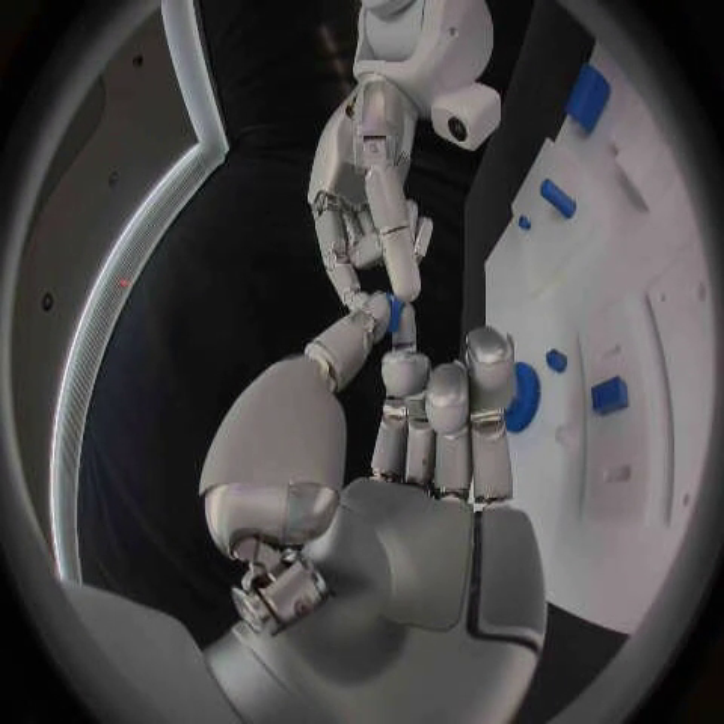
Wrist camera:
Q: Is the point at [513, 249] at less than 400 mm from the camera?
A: yes
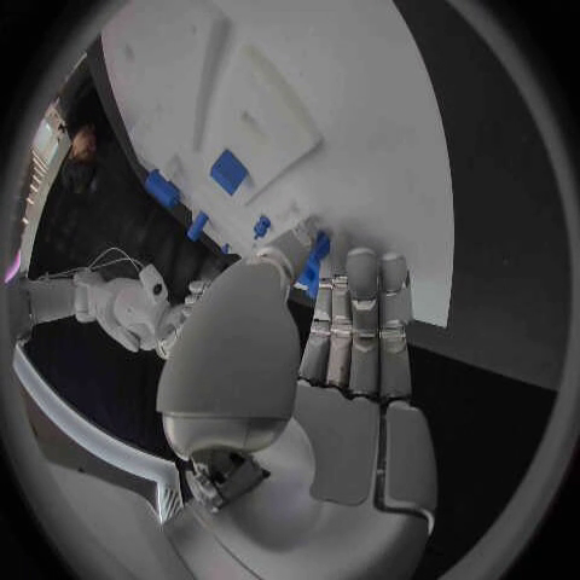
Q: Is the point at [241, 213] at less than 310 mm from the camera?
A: yes
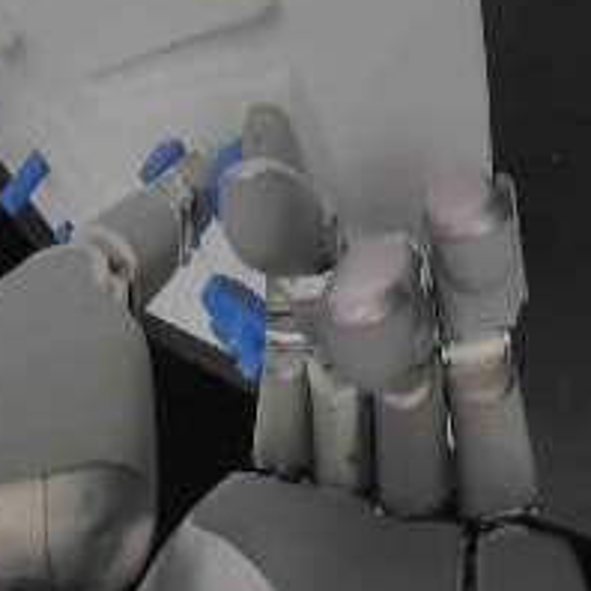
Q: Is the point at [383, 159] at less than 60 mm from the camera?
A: no
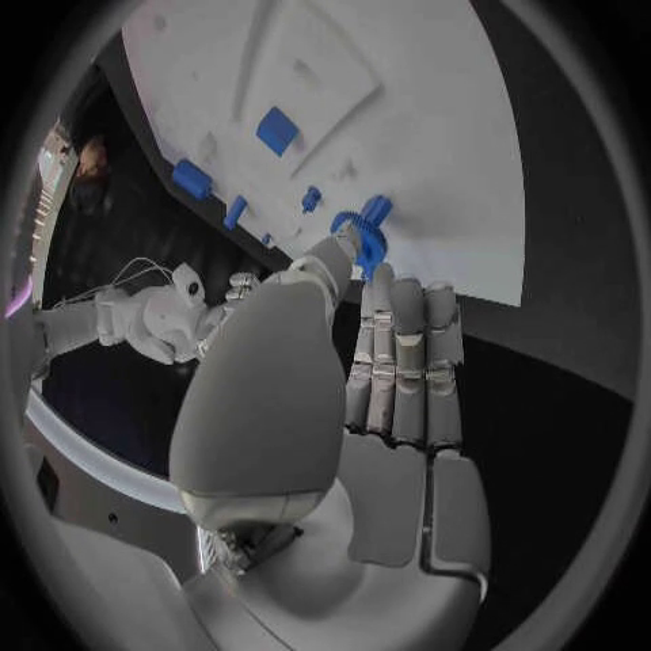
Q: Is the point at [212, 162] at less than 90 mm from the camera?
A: no
